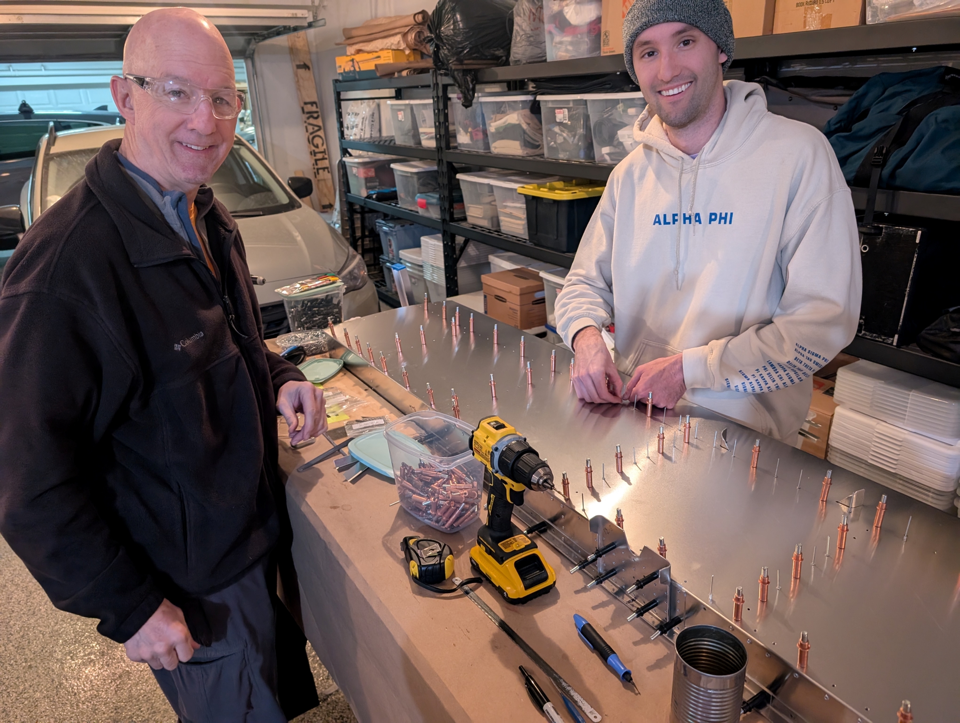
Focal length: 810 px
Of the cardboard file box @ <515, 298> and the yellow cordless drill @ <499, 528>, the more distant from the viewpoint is the cardboard file box.
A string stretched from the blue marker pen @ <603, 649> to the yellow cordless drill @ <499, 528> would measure 179 mm.
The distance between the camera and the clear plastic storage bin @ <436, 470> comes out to 1017 mm.
